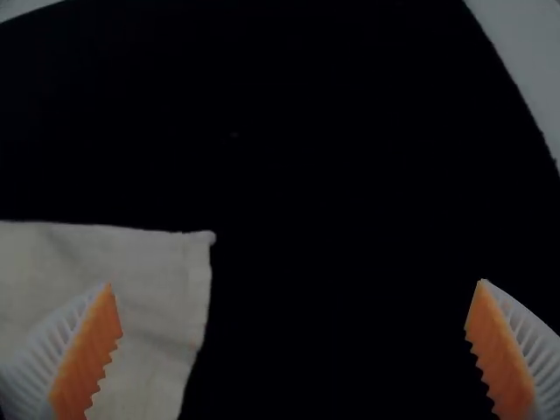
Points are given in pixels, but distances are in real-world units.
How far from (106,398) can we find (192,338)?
2.60 inches

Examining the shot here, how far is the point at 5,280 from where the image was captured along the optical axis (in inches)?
11.85

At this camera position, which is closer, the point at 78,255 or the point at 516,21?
the point at 78,255

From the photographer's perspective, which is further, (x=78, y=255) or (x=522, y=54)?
(x=522, y=54)

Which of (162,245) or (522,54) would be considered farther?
(522,54)

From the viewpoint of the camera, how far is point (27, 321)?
27.9 centimetres

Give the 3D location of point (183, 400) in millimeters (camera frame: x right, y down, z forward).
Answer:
(-58, 101, 248)

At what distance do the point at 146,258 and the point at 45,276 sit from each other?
79mm

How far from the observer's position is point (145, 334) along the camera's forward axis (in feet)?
0.881

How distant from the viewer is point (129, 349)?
26.3 centimetres

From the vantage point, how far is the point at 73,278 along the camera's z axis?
0.972 ft

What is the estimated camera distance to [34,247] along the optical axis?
0.313 m

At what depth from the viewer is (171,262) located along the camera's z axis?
0.302 meters

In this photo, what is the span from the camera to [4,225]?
13.07 inches

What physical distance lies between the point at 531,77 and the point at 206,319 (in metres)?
0.383

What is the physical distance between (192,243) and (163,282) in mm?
33

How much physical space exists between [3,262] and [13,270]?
1.6 cm

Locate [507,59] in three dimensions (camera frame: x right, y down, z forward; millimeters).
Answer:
(232, -168, 430)

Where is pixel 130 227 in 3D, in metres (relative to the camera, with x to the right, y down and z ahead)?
(-0.109, 0.006, 0.326)

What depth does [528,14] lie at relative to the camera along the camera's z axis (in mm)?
492

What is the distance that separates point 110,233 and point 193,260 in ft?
0.227
